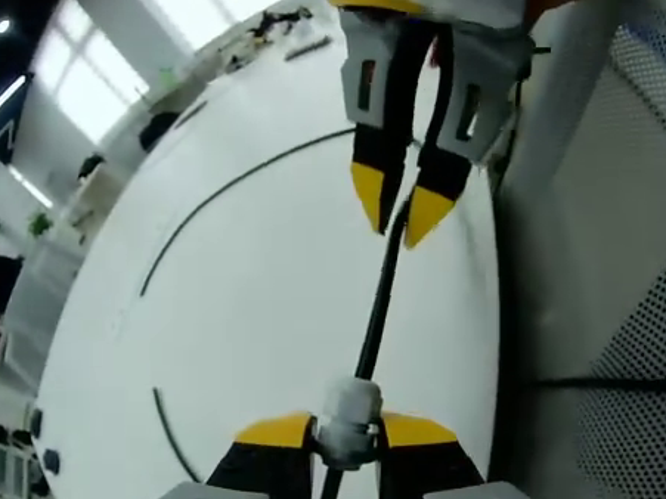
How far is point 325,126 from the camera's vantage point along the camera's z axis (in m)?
0.487

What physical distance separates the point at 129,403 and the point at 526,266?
0.512 m

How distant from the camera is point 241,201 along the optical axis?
466 mm

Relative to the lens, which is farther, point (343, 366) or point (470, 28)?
point (343, 366)

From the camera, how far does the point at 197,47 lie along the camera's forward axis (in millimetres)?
2124

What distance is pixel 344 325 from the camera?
0.870 feet

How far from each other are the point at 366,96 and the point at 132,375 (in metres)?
0.469

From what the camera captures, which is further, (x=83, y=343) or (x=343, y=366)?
(x=83, y=343)

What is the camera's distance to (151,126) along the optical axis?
130.5 cm

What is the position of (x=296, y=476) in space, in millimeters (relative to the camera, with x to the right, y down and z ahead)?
(-10, 57, 63)

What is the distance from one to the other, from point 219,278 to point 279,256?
96 millimetres

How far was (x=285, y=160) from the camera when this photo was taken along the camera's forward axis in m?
0.476

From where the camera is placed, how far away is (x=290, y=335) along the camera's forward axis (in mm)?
285

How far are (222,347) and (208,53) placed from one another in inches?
102.70

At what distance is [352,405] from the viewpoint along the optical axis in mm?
98

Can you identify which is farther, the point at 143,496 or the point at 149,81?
the point at 149,81

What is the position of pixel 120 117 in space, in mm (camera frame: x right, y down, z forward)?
(-2414, -1553, 2733)

